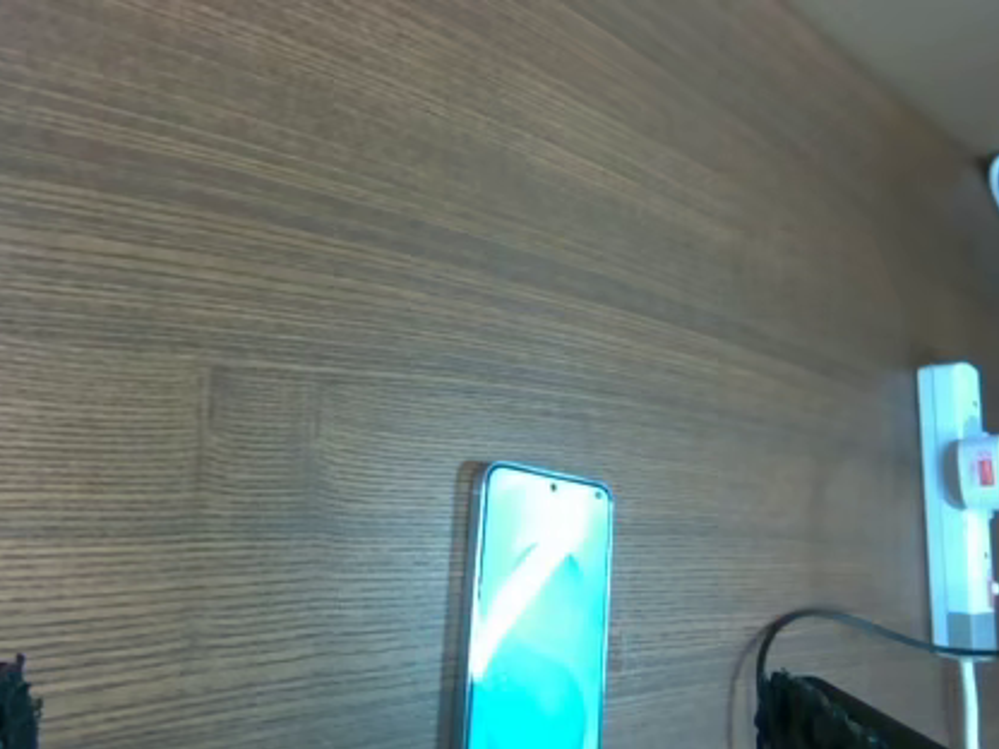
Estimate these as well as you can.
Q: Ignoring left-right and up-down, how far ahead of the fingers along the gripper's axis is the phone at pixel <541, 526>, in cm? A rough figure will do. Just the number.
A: 18
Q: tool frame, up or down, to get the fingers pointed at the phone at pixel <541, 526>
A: down
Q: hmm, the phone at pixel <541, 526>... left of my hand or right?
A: right
